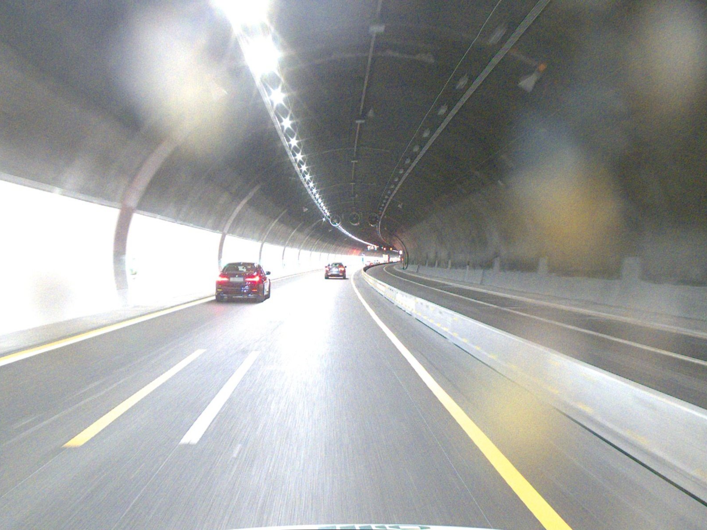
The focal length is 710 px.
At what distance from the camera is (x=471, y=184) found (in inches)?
1602

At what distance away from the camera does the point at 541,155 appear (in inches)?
1098

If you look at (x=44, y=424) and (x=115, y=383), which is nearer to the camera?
(x=44, y=424)

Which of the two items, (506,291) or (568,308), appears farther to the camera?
(506,291)

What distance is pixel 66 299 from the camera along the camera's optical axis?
59.4ft

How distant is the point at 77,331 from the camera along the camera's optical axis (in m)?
15.4

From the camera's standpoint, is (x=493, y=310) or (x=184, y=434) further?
(x=493, y=310)

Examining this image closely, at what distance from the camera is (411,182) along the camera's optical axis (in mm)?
54466

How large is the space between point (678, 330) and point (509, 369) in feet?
28.4

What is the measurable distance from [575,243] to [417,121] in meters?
9.42

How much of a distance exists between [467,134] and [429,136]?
4.06m

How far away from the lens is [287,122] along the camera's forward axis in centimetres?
3076

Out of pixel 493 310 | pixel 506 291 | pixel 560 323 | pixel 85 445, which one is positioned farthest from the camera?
pixel 506 291

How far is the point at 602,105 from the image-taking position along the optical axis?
67.6 ft

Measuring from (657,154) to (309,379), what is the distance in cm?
1468

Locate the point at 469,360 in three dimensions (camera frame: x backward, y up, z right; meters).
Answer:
(-11.54, -1.46, 1.87)

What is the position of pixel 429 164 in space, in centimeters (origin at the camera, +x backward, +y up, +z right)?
(-4333, 582, 458)

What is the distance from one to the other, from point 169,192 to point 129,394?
19.4 metres

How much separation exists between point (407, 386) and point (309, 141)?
30844mm

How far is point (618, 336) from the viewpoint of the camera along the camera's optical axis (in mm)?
15173

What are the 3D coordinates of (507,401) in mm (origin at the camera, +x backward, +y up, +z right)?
(-7954, -1444, 1701)

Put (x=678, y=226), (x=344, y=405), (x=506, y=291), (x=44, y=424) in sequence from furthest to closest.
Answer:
(x=506, y=291), (x=678, y=226), (x=344, y=405), (x=44, y=424)

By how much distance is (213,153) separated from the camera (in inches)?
1114
